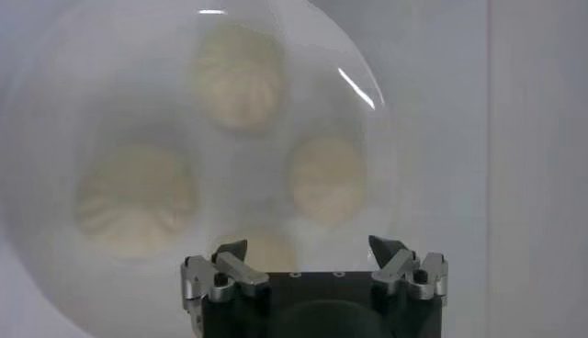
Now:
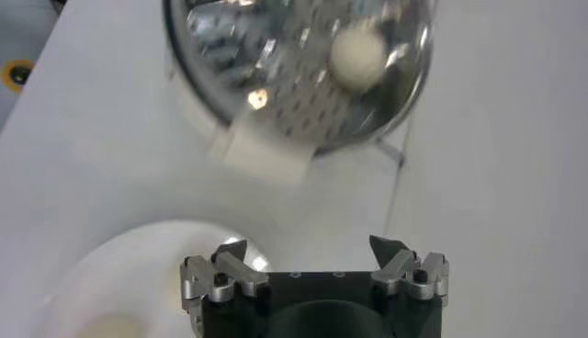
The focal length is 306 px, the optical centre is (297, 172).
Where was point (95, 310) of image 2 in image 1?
[109, 147]
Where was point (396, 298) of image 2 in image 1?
on the gripper
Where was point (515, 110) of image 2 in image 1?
out of view
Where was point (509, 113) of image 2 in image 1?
out of view
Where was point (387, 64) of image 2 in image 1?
out of view
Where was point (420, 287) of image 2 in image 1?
on the gripper
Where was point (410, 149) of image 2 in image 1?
out of view
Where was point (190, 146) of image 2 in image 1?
out of view
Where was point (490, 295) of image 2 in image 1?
out of view
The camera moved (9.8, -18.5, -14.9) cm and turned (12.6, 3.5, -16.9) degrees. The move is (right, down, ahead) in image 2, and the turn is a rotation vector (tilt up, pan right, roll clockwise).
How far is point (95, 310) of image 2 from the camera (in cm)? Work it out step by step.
In image 1: (109, 147)
Lens distortion: small
Without the rotation = (109, 147) rotated by (-12.6, -3.5, 16.9) degrees = (91, 156)
Shift in y = 156 - 310 = -154 px
Pixels from centre = 156 - 172 = -16 px
Depth = (focal length * move down - pixels from centre * move ahead) / shift = (306 * (-18.5) - (-16) * (-14.9)) / (-154) = (-5661 - 238.4) / (-154) = -5899.4 / (-154) = 38.3 cm
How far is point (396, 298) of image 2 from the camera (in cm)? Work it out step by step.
In image 1: it moves with the camera, so can't triangulate
Depth: about 15.1 cm
